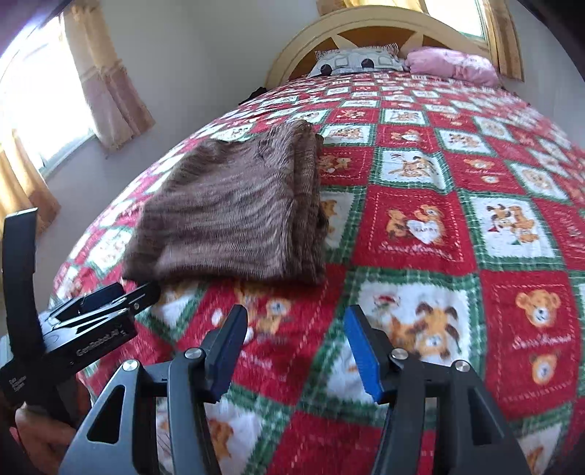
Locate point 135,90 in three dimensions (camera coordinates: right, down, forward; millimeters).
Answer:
(-1027, -1037, 881)

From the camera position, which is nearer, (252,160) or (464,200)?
(464,200)

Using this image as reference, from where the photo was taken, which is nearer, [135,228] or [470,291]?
[470,291]

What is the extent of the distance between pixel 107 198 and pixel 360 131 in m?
1.429

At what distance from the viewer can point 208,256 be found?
164mm

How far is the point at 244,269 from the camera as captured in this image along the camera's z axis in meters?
0.150

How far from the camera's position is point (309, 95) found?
663mm

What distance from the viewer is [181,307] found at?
0.511ft

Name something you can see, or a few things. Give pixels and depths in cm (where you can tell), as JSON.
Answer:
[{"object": "curved wooden headboard", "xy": [365, 21]}, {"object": "quilt", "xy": [420, 227], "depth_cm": 14.8}, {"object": "pink pillow", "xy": [453, 64]}, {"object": "patterned grey pillow", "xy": [357, 60]}]

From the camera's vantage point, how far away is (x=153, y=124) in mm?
1106

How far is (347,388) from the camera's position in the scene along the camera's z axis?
0.303 ft

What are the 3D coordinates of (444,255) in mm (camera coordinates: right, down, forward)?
(100, 4, 125)

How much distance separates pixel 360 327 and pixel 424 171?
18.9cm

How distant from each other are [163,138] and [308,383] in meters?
1.707

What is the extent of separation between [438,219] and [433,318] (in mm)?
86

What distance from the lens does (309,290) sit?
0.138 m

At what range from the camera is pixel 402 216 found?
161 millimetres

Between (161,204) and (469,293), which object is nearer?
(469,293)
